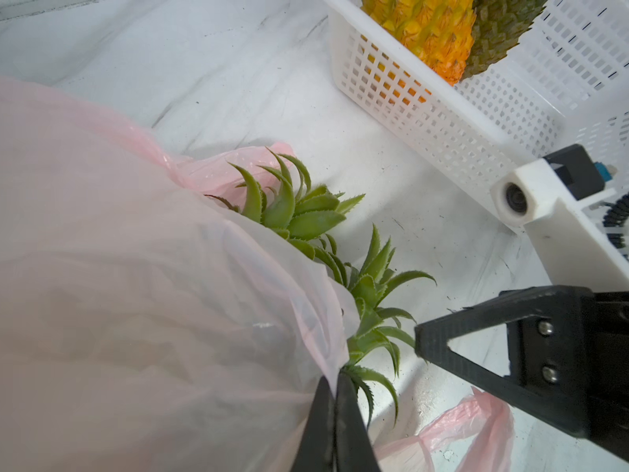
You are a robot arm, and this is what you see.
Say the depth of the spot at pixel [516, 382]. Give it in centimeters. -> Its depth is about 14.1 centimeters.
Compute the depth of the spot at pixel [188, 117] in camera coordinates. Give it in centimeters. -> Roughly 24.9 centimeters.
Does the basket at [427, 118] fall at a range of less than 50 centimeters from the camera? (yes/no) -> Yes
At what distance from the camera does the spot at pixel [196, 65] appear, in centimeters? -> Roughly 26.1 centimeters.
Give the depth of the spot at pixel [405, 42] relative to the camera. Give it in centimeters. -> It's about 21.0 centimeters away.
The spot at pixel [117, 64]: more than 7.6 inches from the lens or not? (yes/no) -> Yes
